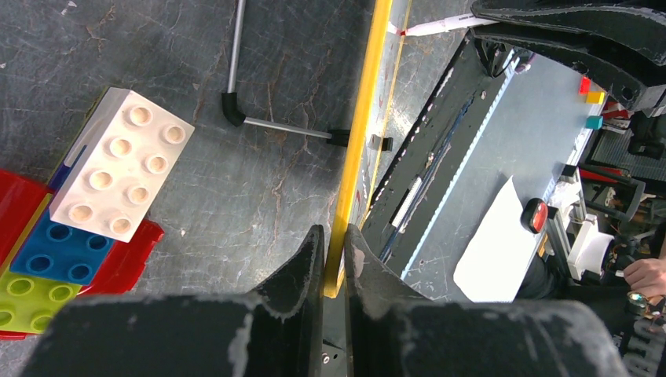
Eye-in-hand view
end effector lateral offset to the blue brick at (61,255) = left by 127 mm
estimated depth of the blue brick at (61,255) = 157 mm
